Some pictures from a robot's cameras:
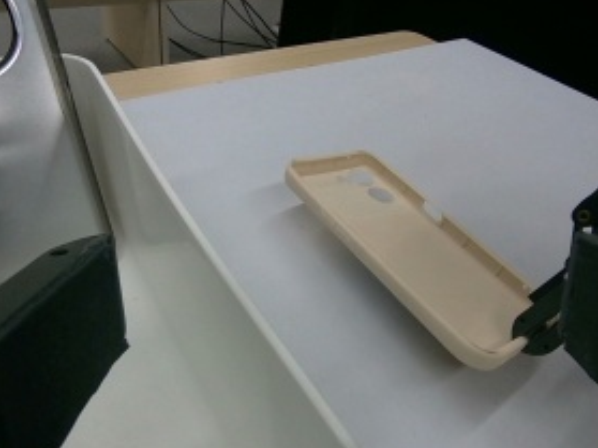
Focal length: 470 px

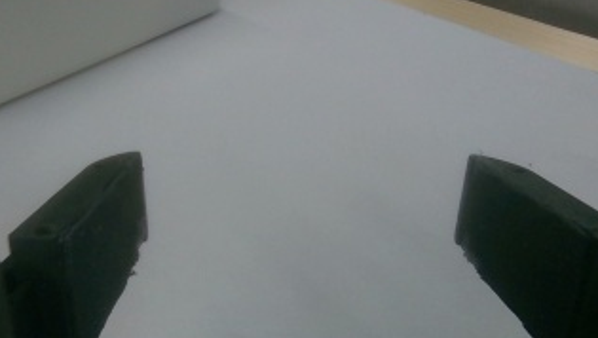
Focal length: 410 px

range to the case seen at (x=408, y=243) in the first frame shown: 28.3cm
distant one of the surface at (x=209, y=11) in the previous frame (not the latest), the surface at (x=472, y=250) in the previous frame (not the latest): the surface at (x=209, y=11) in the previous frame (not the latest)
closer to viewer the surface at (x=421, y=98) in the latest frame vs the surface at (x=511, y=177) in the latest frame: the surface at (x=511, y=177) in the latest frame
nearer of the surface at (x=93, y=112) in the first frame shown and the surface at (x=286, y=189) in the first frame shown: the surface at (x=93, y=112) in the first frame shown
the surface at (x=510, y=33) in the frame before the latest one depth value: 112.6cm
